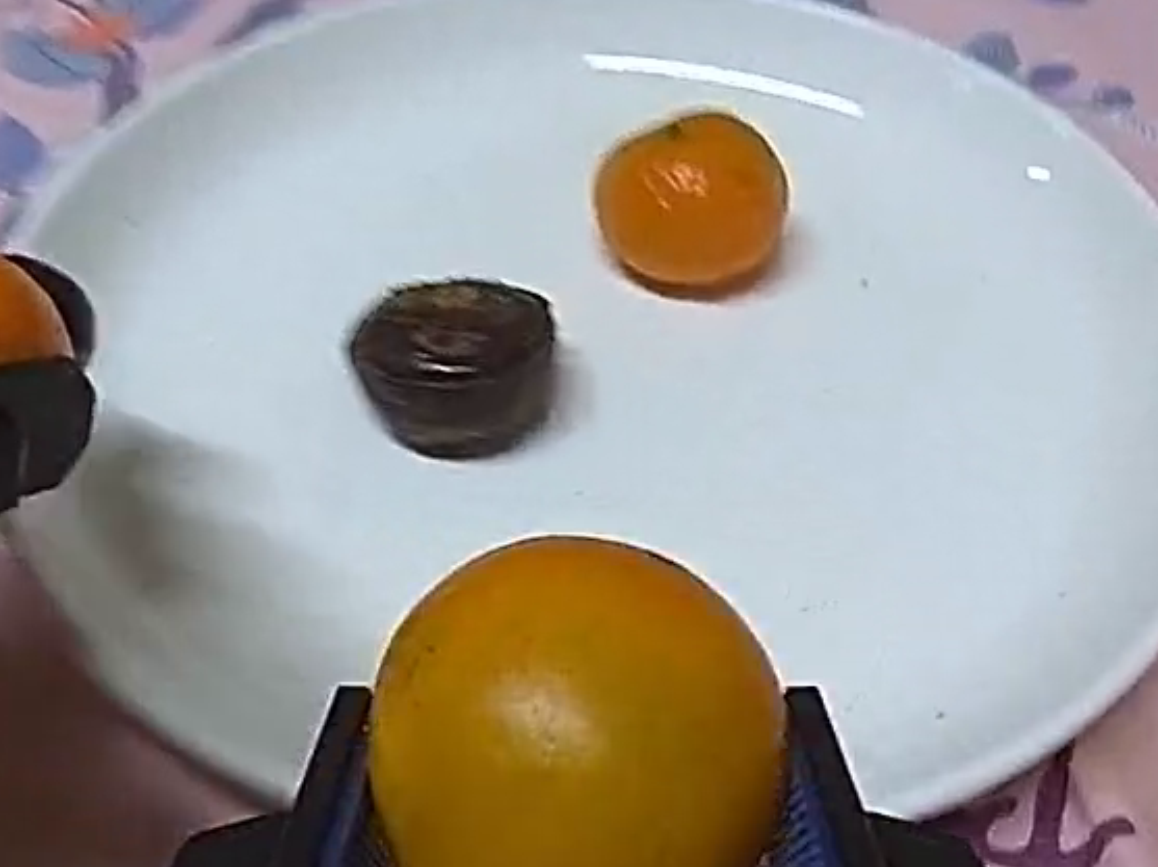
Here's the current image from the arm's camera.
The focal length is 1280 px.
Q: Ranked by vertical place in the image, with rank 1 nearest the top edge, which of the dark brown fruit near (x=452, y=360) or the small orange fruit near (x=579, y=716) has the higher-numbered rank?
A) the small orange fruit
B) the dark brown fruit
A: A)
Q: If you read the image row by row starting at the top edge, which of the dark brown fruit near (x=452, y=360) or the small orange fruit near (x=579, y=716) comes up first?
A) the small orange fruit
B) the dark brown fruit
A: B)
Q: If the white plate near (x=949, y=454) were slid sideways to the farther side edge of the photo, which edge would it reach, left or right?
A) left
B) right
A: A)
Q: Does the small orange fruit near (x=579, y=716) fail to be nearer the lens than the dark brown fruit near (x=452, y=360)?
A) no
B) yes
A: A)
